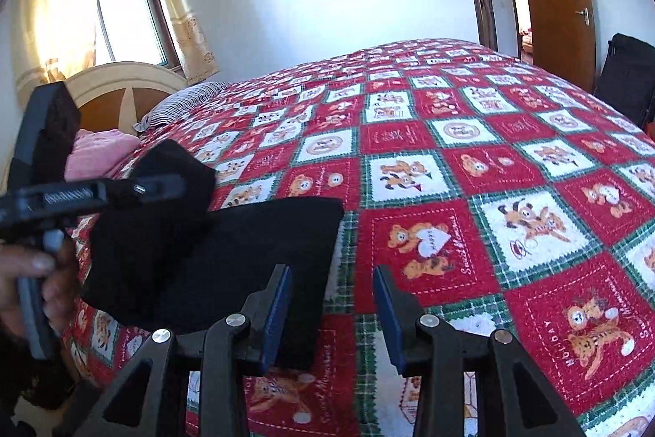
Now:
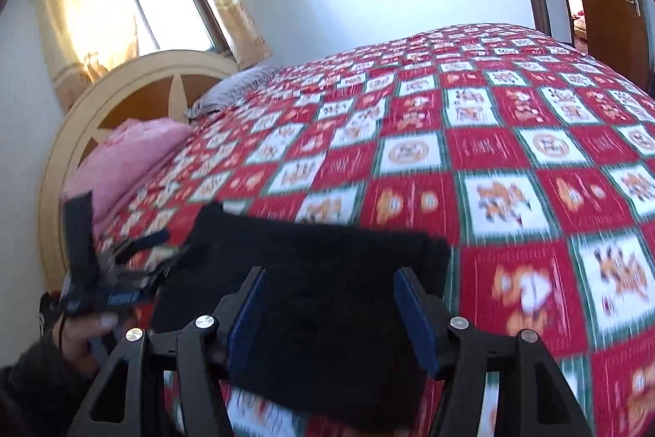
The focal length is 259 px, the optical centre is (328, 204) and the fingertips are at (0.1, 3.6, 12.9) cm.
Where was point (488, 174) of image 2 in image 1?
[393, 156]
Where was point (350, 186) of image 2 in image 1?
[270, 175]
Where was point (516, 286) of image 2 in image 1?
[412, 238]
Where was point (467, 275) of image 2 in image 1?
[364, 231]
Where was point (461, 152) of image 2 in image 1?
[370, 141]
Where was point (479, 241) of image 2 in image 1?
[377, 204]
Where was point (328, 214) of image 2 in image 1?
[250, 197]
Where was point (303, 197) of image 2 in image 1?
[231, 187]
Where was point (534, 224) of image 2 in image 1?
[433, 189]
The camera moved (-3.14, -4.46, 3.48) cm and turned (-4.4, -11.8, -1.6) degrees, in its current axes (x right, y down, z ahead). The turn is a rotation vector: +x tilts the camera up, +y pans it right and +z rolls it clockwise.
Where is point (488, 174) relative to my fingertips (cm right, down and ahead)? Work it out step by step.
Same point in image 1: (393, 156)
Lens distortion: large, but it has little effect on this depth
With the camera's turn undone = (393, 156) rotated by (4.4, 11.8, 1.6) degrees = (457, 133)
Parallax in y = 133 - 174 = -41 px
Pixels from centre = 133 - 204 = -71 px
Depth = (focal length * move down - pixels from centre * move ahead) / parallax = (259 * (-4.46) - (-71) * 3.48) / (-41) = (-1155.14 - (-247.08)) / (-41) = -908.06 / (-41) = 22.1 cm
Right of the camera: about 16.0 cm
Down from the camera: about -3.0 cm
Offset = (right, down, depth) - fingertips = (16.0, -3.0, 22.1) - (0.1, 3.6, 12.9) = (15.9, -6.6, 9.2) cm
Is that point where the fingertips would close? no
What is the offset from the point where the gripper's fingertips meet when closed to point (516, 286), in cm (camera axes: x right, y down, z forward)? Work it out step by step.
Same point in image 1: (412, 238)
Lens distortion: too large to triangulate
Estimated depth: about 14.2 cm
Right of the camera: about 13.5 cm
Down from the camera: about 5.9 cm
Offset = (right, down, depth) - fingertips = (13.5, 5.9, 14.2) - (0.1, 3.6, 12.9) = (13.4, 2.3, 1.3) cm
Is that point where the fingertips would close? no
